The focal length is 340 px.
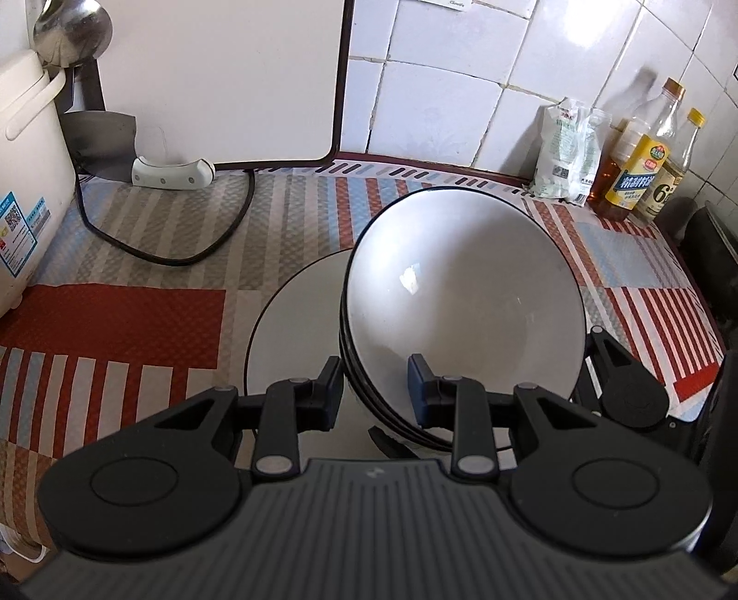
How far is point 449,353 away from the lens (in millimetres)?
173

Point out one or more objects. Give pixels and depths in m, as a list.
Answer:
- table (138, 258): 0.266 m
- plate (295, 333): 0.207 m

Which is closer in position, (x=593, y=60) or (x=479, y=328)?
(x=479, y=328)

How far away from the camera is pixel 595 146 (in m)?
0.397

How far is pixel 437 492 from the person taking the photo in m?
0.053

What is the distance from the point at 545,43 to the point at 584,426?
42.4 centimetres

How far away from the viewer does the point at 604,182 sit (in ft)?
1.449

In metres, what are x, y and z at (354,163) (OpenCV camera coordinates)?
(-0.021, -0.146, 0.396)

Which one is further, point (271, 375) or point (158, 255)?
point (158, 255)

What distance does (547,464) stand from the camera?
5.6 cm

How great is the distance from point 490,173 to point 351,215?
0.237 meters

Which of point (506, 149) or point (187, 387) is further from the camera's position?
point (506, 149)

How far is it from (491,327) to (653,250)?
0.512 m

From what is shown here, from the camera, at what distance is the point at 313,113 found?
0.321m

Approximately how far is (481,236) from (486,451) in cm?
11.9

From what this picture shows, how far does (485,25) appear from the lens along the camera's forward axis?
283mm

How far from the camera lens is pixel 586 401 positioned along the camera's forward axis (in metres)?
0.145

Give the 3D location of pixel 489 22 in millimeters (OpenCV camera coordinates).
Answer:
(129, -287, 280)
